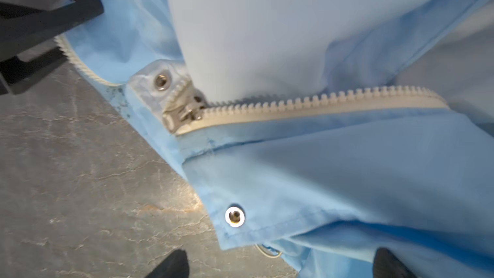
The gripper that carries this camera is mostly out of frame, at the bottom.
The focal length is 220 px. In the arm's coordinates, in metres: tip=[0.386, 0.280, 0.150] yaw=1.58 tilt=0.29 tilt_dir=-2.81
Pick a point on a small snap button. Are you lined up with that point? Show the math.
Small snap button: pixel (234, 216)
Where the gripper would land: (281, 233)
Offset right in the image ~ -0.025 m
Offset up in the image ~ 0.007 m
Image right, in the arm's axes = (cos(yaw), sin(yaw)) = (cos(1.58), sin(1.58)) = (-0.009, 1.000)
Image up, in the arm's axes = (-sin(yaw), cos(yaw)) = (-1.000, -0.009)
Move = offset right * image right + offset up * image up = -0.025 * (-0.009, 1.000) + 0.007 * (-1.000, -0.009) = (-0.007, -0.025) m
Target = tip + move = (0.386, 0.280) + (-0.007, -0.025) = (0.379, 0.255) m
Length of the move = sqrt((-0.007)**2 + (-0.025)**2) = 0.026 m
Lined up (within 0.02 m)? 0.026 >= 0.02, so no
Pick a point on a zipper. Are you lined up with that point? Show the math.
Zipper: pixel (188, 114)
Where the gripper would land: (281, 233)
Offset right in the image ~ -0.050 m
Offset up in the image ~ 0.056 m
Image right, in the arm's axes = (cos(yaw), sin(yaw)) = (cos(1.58), sin(1.58)) = (-0.009, 1.000)
Image up, in the arm's axes = (-sin(yaw), cos(yaw)) = (-1.000, -0.009)
Move = offset right * image right + offset up * image up = -0.050 * (-0.009, 1.000) + 0.056 * (-1.000, -0.009) = (-0.056, -0.051) m
Target = tip + move = (0.386, 0.280) + (-0.056, -0.051) = (0.330, 0.229) m
Length of the move = sqrt((-0.056)**2 + (-0.051)**2) = 0.076 m
Lined up (within 0.02 m)? 0.076 >= 0.02, so no
